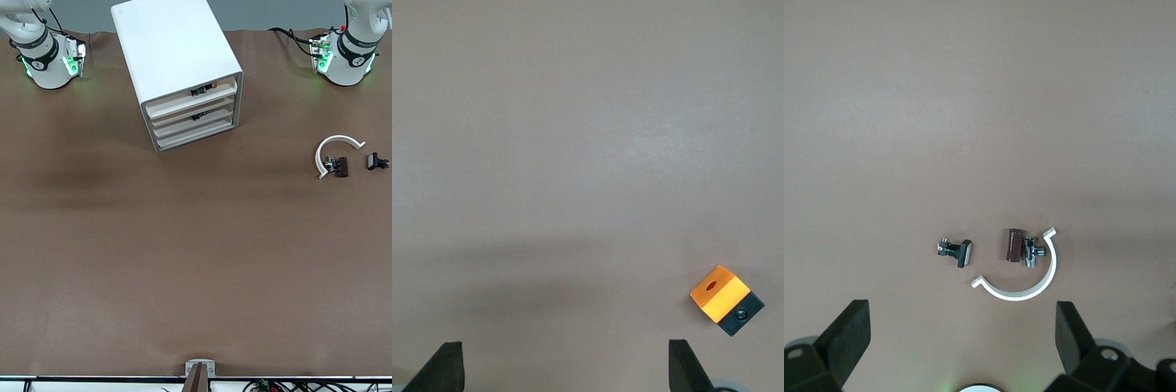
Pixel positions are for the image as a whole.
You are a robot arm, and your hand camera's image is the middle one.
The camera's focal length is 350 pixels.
How far from the tips of my gripper is the button at (740, 317) in cm? Reply in plain English.
Answer: Distance is 44cm.
